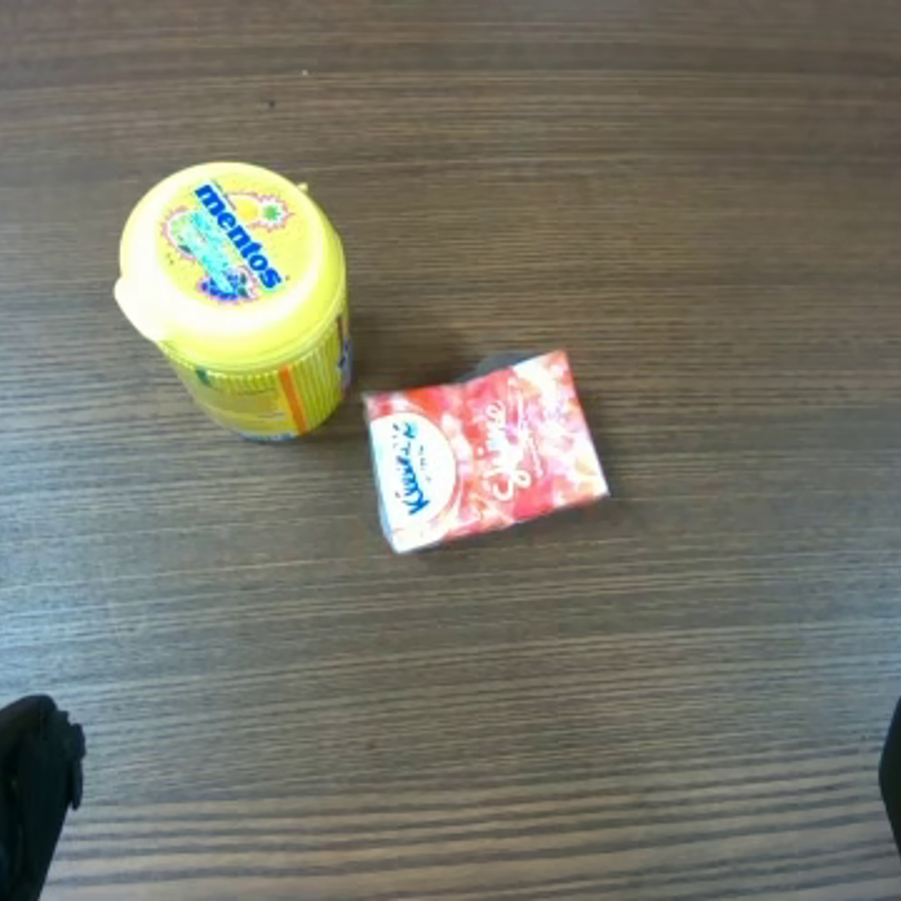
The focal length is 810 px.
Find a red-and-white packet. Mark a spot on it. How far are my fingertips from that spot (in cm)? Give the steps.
Where the fingertips would meet: at (470, 739), depth ≈ 9.5 cm
Red-and-white packet: at (486, 461), depth ≈ 26.1 cm
Ahead = object depth − fingertip depth = 26.1 − 9.5 = 16.6 cm
Right of the fingertips ≈ 0.3 cm
Down from the fingertips ≈ -3.1 cm
Total distance = √(ahead² + right² + down²) = √(16.6² + 0.3² + (-3.1)²) = 16.9 cm
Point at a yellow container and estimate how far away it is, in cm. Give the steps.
Pixel: (231, 286)
Edges: (171, 359), (332, 227)
Size in pixels = √((332 − 171)² + (359 − 227)²) = 208 px
Physical size ≈ 5.4 cm
Depth = focal length × physical size / size in pixels = 810 × 5.4 / 208 = 21.0 cm
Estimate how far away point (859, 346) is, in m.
0.323
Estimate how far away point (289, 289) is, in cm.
20.3
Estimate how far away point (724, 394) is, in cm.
31.2
